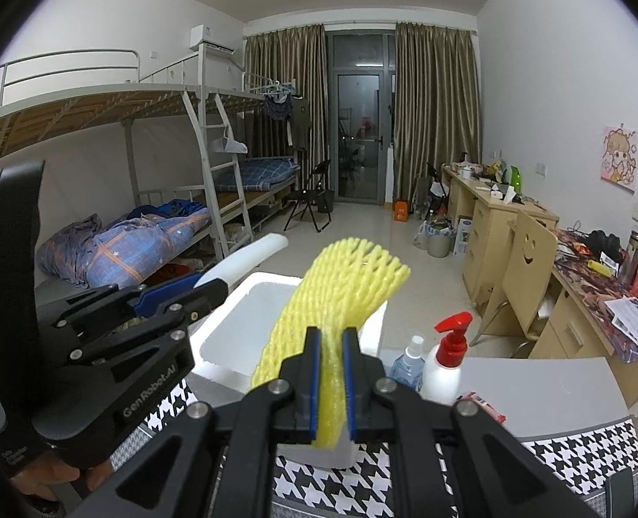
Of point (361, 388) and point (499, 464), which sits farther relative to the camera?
point (361, 388)

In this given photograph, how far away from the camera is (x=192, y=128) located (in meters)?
2.608

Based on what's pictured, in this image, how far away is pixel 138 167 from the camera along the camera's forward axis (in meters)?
2.001

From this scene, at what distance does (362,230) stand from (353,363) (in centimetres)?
287.0

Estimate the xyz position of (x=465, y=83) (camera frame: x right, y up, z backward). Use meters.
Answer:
(1.860, 2.306, -2.511)

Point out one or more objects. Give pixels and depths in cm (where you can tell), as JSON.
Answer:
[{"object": "checked table", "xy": [590, 455]}, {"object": "bottles", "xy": [442, 369], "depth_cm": 21.1}]

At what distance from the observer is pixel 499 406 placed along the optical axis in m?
0.283

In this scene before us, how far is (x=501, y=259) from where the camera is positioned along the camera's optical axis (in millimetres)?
1444

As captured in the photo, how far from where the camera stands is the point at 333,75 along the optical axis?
10.150 feet

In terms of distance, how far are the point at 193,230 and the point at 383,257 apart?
1.749m

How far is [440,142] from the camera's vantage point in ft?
9.772

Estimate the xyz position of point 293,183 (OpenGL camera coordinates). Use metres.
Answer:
(-0.364, 1.079, -3.699)

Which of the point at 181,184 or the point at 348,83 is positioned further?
the point at 348,83

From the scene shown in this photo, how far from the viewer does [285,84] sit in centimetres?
293.4

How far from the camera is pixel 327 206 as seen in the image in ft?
10.809

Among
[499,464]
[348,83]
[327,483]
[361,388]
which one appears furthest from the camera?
[348,83]

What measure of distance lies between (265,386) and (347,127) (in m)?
3.865

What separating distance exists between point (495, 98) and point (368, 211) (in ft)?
7.477
